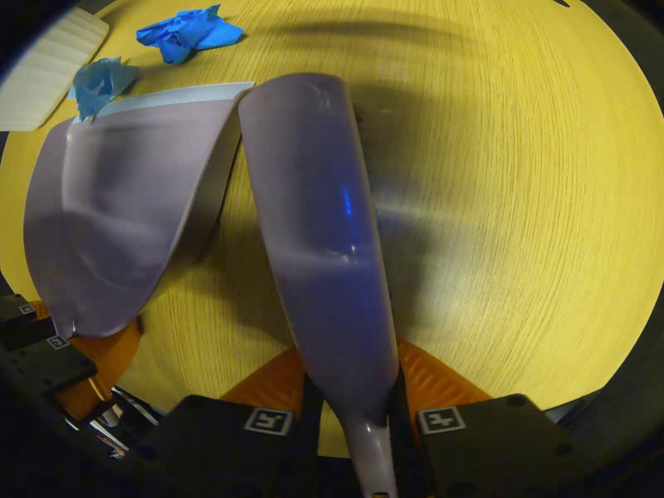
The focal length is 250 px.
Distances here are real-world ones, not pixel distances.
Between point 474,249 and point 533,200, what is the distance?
0.213 feet

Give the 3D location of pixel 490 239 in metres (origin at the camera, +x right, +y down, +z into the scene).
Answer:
(0.105, -0.007, 0.142)

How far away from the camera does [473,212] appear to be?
14.0 centimetres

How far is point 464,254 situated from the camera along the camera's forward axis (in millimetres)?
148

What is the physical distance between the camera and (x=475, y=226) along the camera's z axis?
0.466 ft

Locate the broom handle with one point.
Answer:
(372, 445)

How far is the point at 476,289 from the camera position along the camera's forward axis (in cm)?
15.2

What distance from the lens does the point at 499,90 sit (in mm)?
111

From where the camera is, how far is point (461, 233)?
0.145 m

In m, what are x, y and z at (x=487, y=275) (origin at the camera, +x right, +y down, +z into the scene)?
(0.107, 0.021, 0.148)

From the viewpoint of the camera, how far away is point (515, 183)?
12.8cm

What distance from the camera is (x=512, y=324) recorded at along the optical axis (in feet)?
0.504
